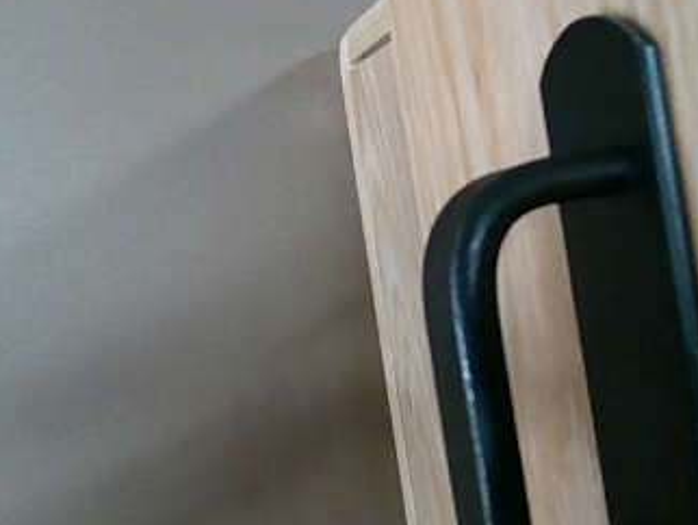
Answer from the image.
Taking depth into account, the spot at <447, 74> and the spot at <237, 467> are 230 millimetres apart.
From the look of it, the spot at <447, 74> is 201 millimetres from the camera.
The estimated depth of the spot at <560, 480> from the camera is 174 millimetres.
